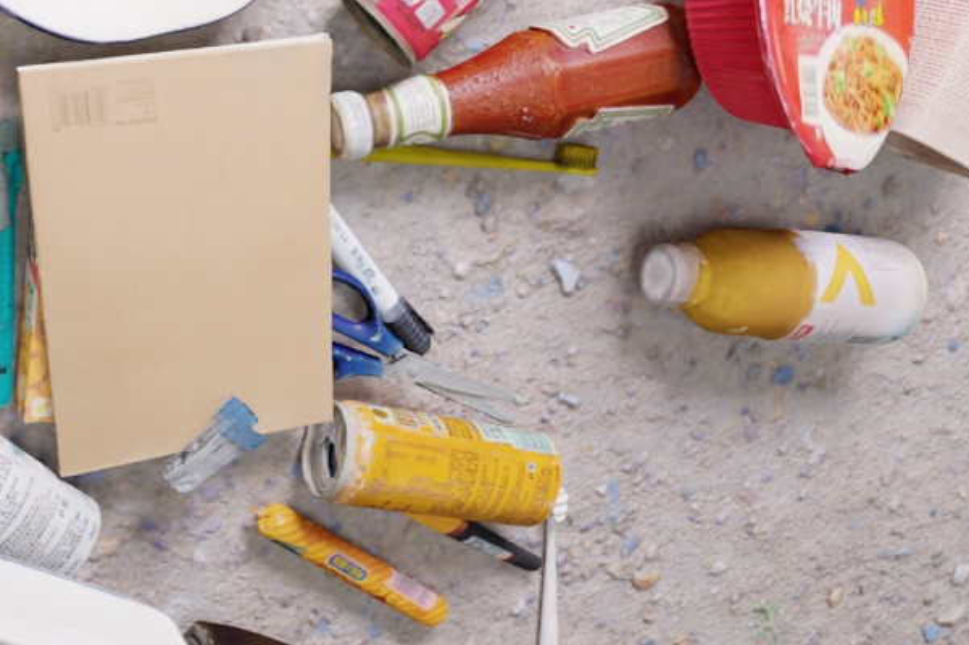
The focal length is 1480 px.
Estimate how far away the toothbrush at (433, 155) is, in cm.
79.3
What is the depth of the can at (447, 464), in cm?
84.7
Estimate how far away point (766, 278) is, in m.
0.861
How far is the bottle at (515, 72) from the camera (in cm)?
77.2
